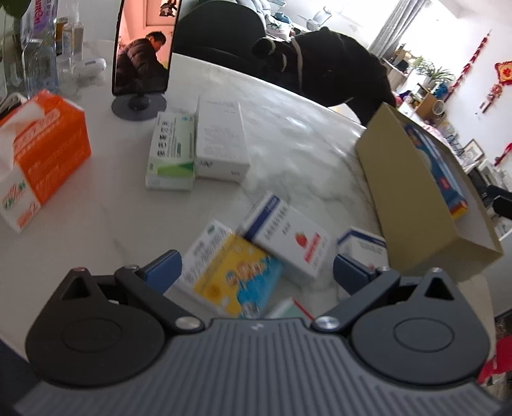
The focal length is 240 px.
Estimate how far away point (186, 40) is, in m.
0.888
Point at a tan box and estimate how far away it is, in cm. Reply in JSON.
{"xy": [420, 231], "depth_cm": 24.7}
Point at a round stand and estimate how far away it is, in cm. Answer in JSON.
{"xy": [139, 107], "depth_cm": 30.0}
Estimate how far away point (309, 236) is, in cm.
23.4
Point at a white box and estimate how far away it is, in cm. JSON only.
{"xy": [221, 148], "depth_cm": 26.3}
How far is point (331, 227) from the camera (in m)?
0.296
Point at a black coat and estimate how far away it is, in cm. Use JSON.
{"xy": [137, 62], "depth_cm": 22.8}
